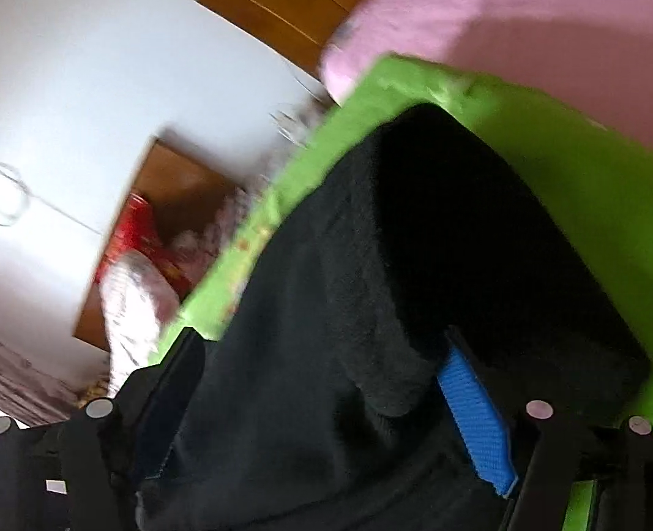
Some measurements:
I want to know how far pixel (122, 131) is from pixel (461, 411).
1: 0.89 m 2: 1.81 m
2: 1.81 m
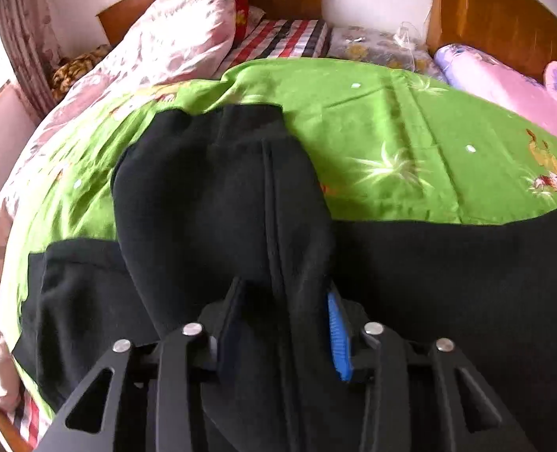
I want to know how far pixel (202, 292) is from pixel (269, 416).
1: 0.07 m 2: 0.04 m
1: 0.07 m
